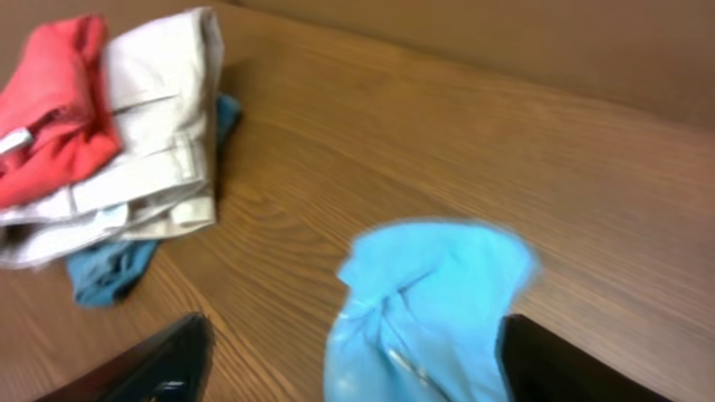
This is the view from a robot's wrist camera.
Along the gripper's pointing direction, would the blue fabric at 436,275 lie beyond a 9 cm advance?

Yes

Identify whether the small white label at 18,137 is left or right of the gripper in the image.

Left

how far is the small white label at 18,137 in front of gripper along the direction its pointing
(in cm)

Approximately 26.9 cm

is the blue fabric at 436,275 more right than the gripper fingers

Yes

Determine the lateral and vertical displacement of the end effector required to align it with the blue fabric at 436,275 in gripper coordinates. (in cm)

6.9 cm to the right and 11.6 cm down

